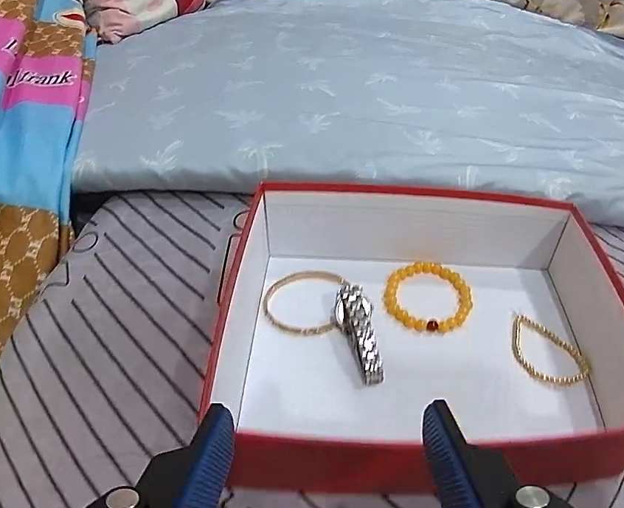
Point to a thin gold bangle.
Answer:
(300, 304)

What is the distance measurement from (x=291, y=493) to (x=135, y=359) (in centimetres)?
13.0

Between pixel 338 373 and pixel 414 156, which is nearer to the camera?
pixel 338 373

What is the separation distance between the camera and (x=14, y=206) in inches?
13.97

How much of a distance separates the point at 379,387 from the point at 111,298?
0.647 feet

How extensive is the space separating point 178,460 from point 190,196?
337 mm

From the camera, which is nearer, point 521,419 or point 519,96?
point 521,419

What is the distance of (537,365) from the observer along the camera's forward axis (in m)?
0.262

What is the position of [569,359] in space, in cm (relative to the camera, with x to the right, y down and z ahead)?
(17.3, 6.8, 26.5)

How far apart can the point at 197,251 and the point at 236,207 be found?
0.061 m

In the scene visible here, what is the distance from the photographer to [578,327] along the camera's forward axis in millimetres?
275

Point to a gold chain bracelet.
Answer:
(547,352)

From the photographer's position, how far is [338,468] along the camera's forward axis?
18.0 centimetres

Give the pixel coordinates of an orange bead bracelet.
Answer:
[427, 298]

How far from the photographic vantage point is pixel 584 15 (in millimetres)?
894

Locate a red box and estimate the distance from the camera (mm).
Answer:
[350,462], 173 mm

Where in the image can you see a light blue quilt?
(400, 101)

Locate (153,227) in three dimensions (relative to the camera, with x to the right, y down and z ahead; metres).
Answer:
(-0.134, -0.024, 0.368)

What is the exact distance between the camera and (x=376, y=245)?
12.92 inches

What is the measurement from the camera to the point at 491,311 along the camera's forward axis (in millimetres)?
298

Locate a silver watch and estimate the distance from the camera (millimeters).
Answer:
(359, 334), 266 millimeters

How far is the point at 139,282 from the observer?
31.8 cm

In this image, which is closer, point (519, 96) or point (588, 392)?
point (588, 392)
